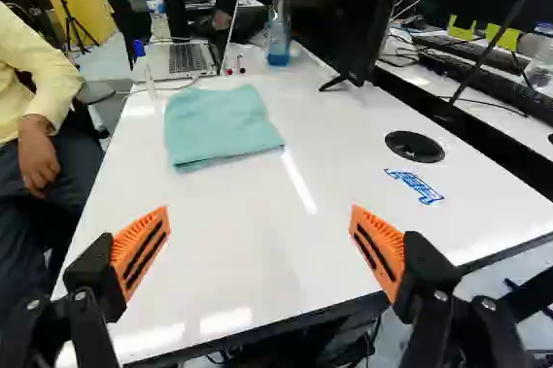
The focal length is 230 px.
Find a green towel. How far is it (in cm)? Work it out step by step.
Position in the image: (213, 127)
Edge pixels: (164, 136), (265, 109)
Size in pixels = sqrt((265 - 164)**2 + (136 - 109)**2) = 105 px
True size ~ 19.3 cm
Depth = focal length * true size / size in pixels = 230 * 19.3 / 105 = 42.3 cm
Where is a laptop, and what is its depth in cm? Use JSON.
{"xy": [190, 59], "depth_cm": 68.0}
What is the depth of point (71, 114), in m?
0.69
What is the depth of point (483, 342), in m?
0.09
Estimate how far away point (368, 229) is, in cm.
15.1
